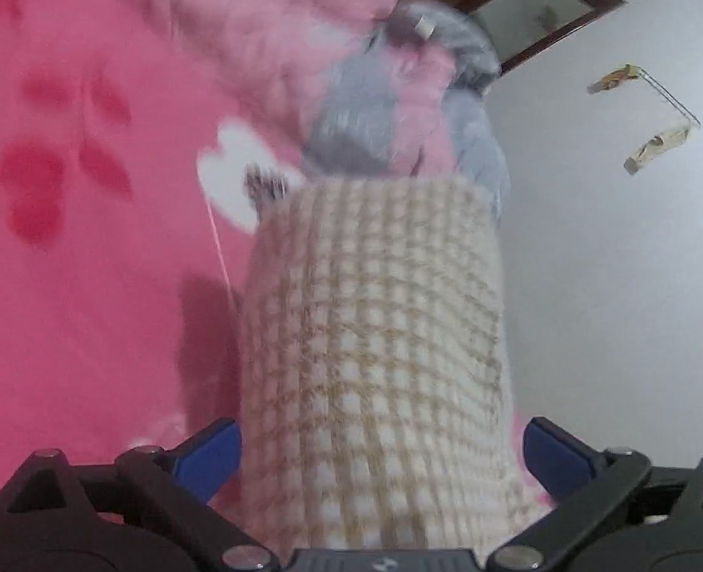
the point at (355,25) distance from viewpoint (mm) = 741
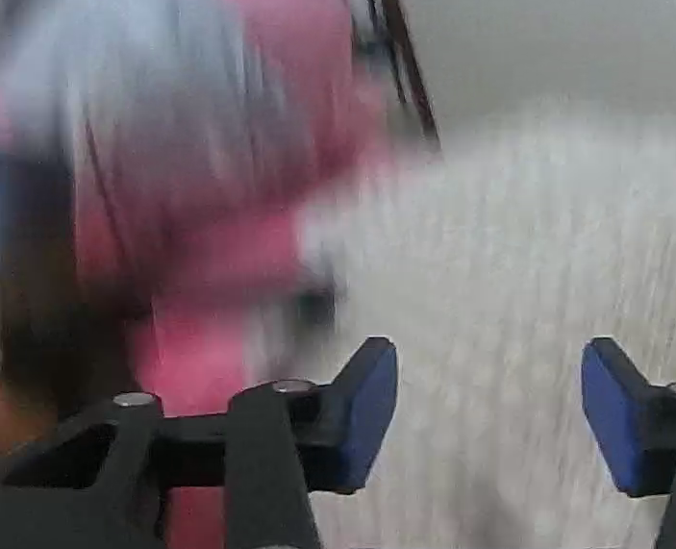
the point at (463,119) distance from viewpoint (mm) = 1925
